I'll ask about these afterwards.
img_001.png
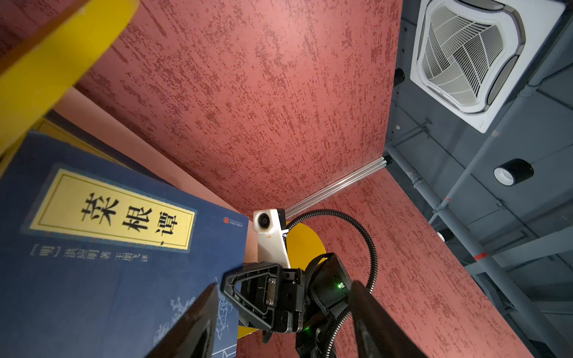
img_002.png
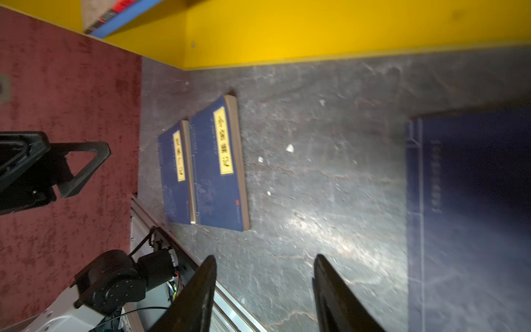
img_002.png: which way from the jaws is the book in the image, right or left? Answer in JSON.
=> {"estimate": "left"}
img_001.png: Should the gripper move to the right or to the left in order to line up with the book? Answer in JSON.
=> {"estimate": "left"}
